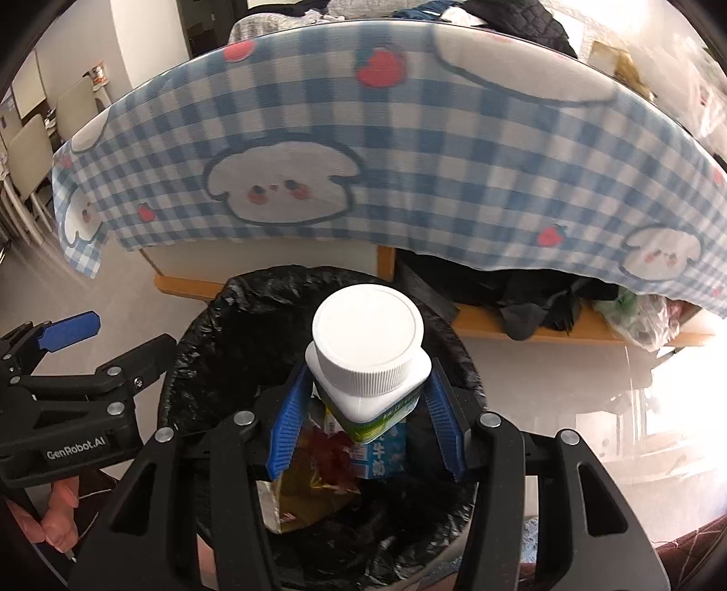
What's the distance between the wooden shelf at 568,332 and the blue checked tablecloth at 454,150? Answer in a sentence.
Measured point to point, the wooden shelf at 568,332 and the blue checked tablecloth at 454,150 are 30.1 centimeters apart.
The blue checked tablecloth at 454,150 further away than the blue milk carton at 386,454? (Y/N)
N
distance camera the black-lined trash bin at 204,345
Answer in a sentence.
The camera is separated from the black-lined trash bin at 204,345 by 22.9 centimeters.
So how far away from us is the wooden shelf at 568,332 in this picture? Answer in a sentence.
In camera coordinates, the wooden shelf at 568,332 has a depth of 30.2 centimeters.
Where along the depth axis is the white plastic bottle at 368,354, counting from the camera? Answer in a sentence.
From where the picture was taken, the white plastic bottle at 368,354 is about 8.5 centimeters away.
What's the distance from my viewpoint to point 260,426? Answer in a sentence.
The depth of point 260,426 is 7.1 centimeters.
